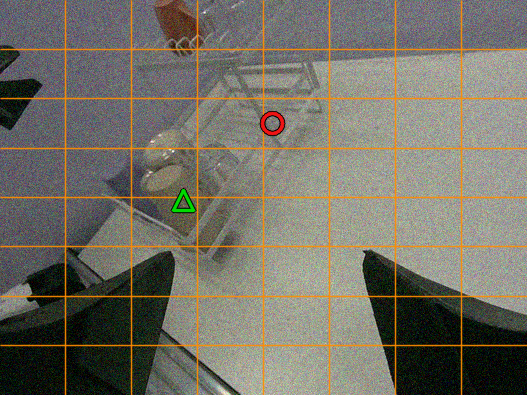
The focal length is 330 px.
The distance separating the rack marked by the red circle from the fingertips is 43.6 centimetres.
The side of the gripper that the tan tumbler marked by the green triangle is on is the left.
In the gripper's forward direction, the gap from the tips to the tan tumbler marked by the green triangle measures 22.8 centimetres.
